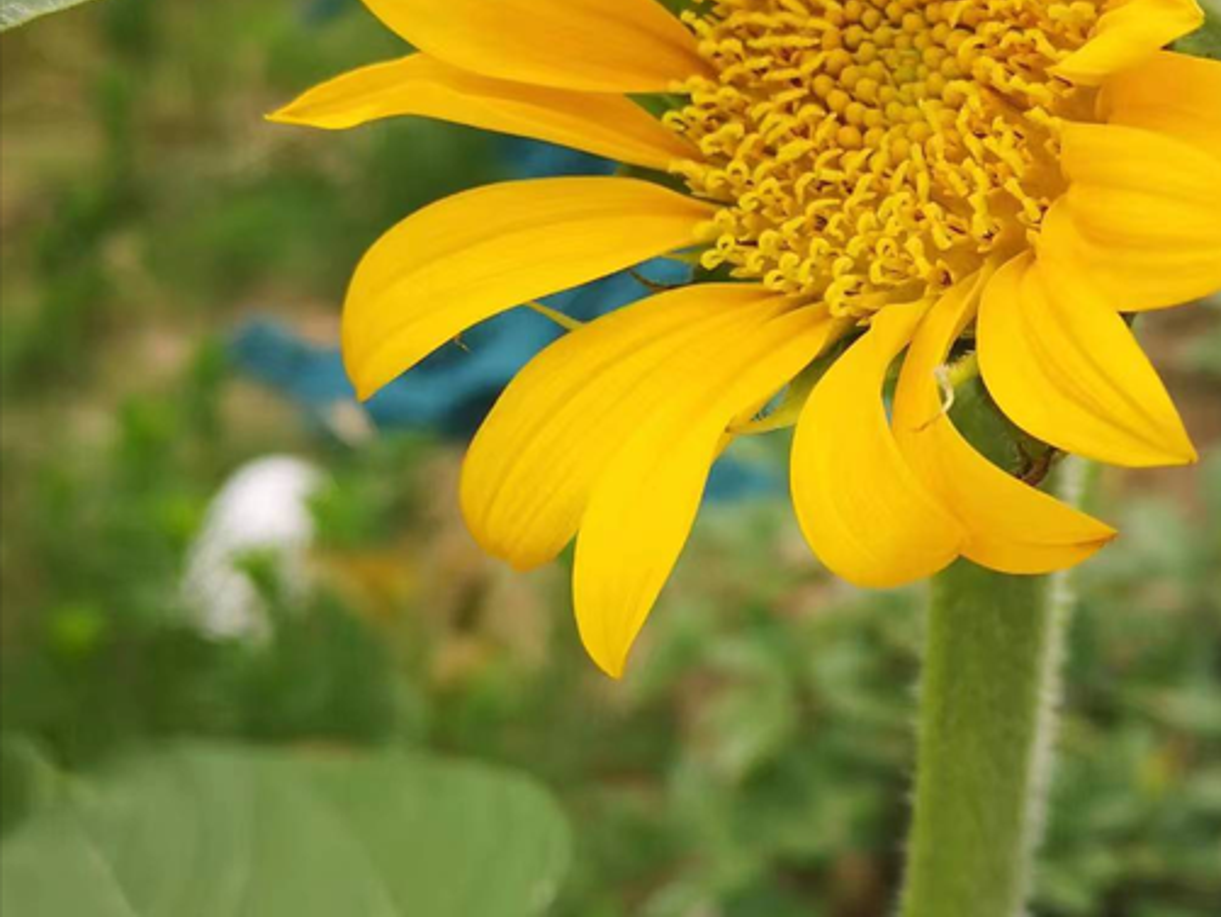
Depth order question: does the blurred white flower near (x=246, y=536) come after the yellow petal near (x=490, y=110) going away from the camera?
a. No
b. Yes
b

Along the viewing direction, how far away is the surface at (x=521, y=215)?
a. 611 mm
b. 317 mm
b

How much further from the camera does the surface at (x=149, y=307) appear to be than the surface at (x=881, y=679)?
a. 187 mm
b. 301 mm
b

Let me know the depth of the surface at (x=762, y=100).
a. 561 mm
b. 346 mm
b

